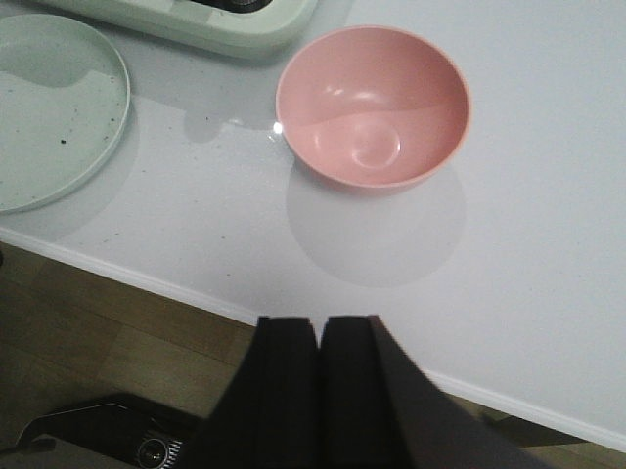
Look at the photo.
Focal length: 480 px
Looking at point [248, 174] and point [137, 337], the one further back is point [137, 337].
